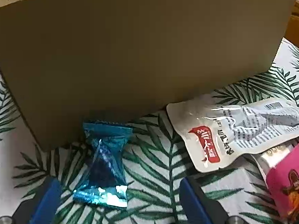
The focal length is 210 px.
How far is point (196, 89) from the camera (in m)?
0.196
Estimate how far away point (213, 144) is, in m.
0.157
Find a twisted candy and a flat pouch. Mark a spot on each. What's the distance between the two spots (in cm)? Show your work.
Twisted candy: pixel (104, 167), depth ≈ 14.4 cm
Flat pouch: pixel (235, 133), depth ≈ 16.0 cm
Gap across the image ≈ 11.2 cm
Depth gap = 16.0 - 14.4 = 1.6 cm
Total distance = sqrt(gap across the image^2 + depth gap^2) = sqrt(11.2^2 + 1.6^2) = 11.3 cm
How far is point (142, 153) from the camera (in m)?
0.168
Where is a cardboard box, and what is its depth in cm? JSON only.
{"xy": [132, 41], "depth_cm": 12.3}
